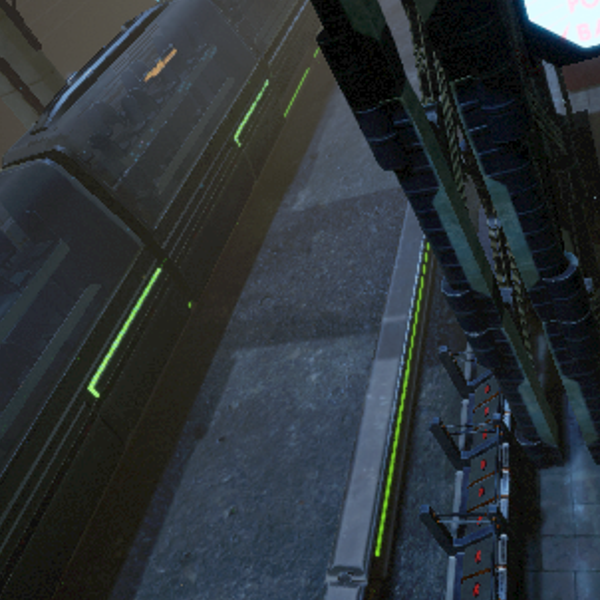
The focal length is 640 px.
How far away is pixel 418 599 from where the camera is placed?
371 inches

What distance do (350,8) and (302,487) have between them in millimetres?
9293

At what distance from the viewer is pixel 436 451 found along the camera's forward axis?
10.8 meters

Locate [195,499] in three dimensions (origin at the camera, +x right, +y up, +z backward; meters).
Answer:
(-1.92, -3.77, -13.11)

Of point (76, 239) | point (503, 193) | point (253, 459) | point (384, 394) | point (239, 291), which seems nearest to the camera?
point (503, 193)

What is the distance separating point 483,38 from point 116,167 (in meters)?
12.8

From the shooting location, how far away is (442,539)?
326 inches

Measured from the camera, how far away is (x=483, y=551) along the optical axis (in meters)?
7.93

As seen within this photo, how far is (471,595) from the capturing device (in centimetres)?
780

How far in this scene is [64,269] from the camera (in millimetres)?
15608

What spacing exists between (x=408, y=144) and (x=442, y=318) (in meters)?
7.95

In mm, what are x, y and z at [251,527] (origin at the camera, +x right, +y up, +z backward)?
(-774, -3973, -12016)

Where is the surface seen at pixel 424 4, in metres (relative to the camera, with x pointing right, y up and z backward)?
(0.92, 2.16, -4.36)

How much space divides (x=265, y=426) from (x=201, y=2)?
41.0ft

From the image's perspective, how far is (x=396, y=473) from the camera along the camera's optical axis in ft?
36.0

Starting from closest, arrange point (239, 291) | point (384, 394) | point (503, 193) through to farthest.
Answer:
1. point (503, 193)
2. point (384, 394)
3. point (239, 291)

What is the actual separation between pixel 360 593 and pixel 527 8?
8067 mm

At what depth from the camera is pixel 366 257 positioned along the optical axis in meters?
15.6

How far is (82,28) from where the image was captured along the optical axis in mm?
37621

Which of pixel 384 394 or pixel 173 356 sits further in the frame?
pixel 173 356

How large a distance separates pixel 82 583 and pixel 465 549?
8.11 metres

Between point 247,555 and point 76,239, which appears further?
point 76,239

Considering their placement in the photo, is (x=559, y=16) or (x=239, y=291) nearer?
(x=559, y=16)
